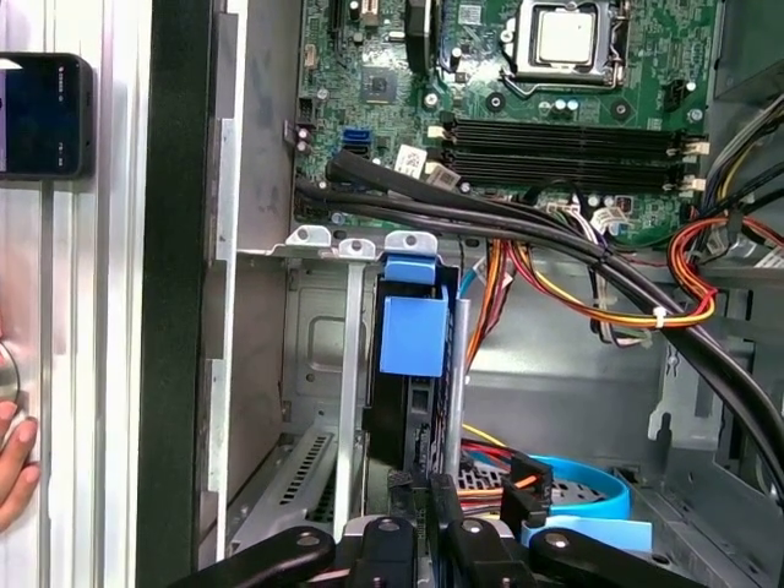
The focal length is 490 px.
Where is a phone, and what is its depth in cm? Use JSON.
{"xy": [47, 140], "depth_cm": 31.1}
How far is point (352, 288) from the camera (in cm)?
16.7
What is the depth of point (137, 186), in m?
0.325
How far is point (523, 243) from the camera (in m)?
0.240
